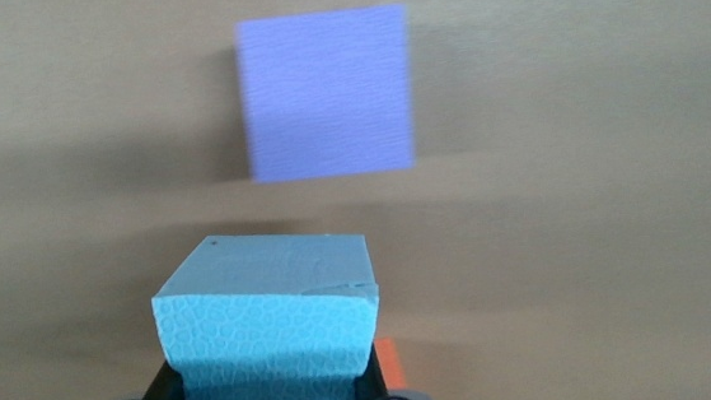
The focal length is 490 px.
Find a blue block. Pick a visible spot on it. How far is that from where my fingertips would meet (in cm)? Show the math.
Where the fingertips would meet: at (274, 370), depth ≈ 16.4 cm
Blue block: at (266, 319), depth ≈ 12.9 cm
Forward = object depth - fingertip depth = 12.9 - 16.4 = -3.5 cm
Right of the fingertips ≈ 0.0 cm
Down from the fingertips ≈ -2.6 cm
Straight-line distance = √(forward² + right² + down²) = √((-3.5)² + 0.0² + (-2.6)²) = 4.4 cm
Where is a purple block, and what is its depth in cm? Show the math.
Location: (324, 74)
Edges: (243, 102), (409, 85)
Size in pixels = √((409 - 243)² + (102 - 85)²) = 167 px
Real size ≈ 5.7 cm
Depth = focal length × real size / size in pixels = 490 × 5.7 / 167 = 16.7 cm
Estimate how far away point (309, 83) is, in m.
0.167
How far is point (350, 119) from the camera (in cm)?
17.0
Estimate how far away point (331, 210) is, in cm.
23.9
